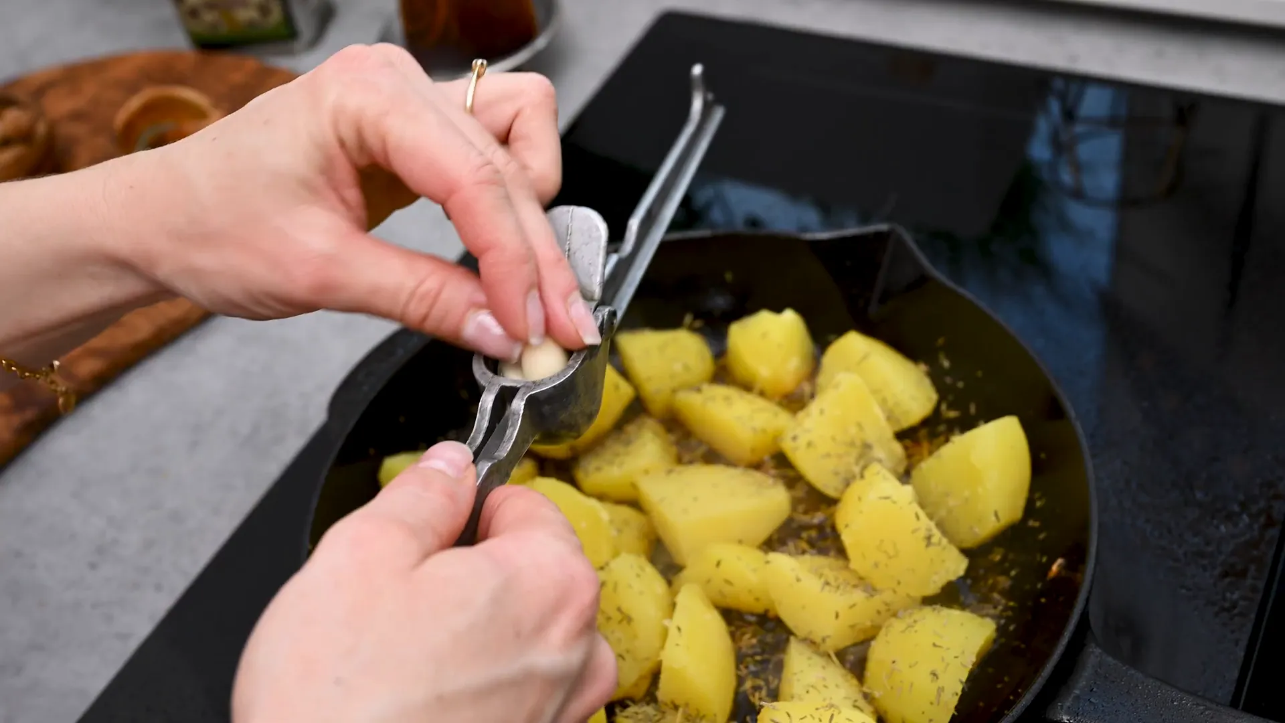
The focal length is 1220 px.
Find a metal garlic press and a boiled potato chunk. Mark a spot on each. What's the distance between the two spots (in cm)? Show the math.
Metal garlic press: at (607, 300), depth ≈ 35.0 cm
Boiled potato chunk: at (828, 600), depth ≈ 35.7 cm
Difference across the image ≈ 10.9 cm
Depth difference = 35.7 − 35.0 = 0.7 cm
Straight-line distance = √(difference across the image² + depth difference²) = √(10.9² + 0.7²) = 10.9 cm
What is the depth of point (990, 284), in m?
0.476
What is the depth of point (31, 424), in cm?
48.5
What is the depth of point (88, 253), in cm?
33.5
